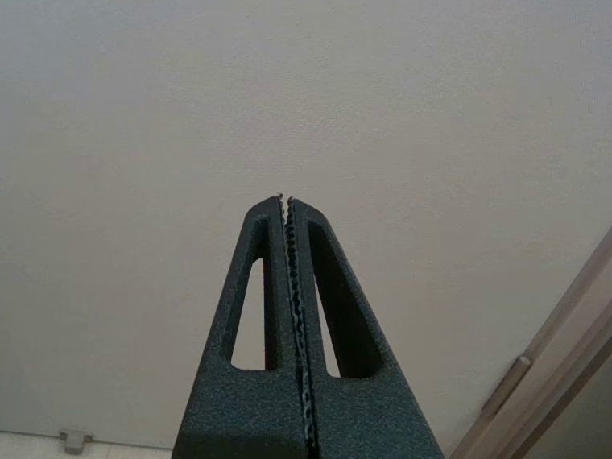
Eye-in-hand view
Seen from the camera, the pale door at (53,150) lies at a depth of 487 mm.
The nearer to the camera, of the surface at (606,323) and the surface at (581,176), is the surface at (581,176).
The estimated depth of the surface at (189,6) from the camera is 424 mm.
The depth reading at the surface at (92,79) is 451 mm.
